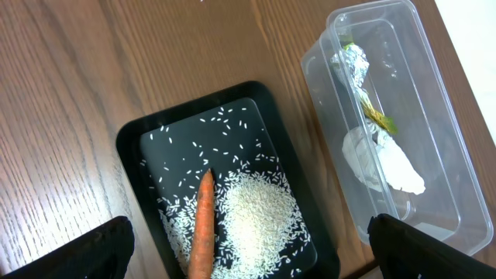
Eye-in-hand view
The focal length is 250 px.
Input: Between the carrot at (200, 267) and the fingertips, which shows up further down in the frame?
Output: In the frame, the carrot at (200, 267) appears further down.
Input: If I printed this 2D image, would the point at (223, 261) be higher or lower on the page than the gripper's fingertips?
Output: In the 2D image, the point at (223, 261) appears lower than the gripper's fingertips.
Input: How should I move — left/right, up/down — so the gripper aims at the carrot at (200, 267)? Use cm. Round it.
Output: Go 5 cm left and 18 cm down.
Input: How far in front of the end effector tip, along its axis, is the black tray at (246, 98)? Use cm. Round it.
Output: Approximately 26 cm.
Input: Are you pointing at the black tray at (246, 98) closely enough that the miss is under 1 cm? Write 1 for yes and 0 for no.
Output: 0
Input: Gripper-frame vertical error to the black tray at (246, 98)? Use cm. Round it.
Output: Go 3 cm down.
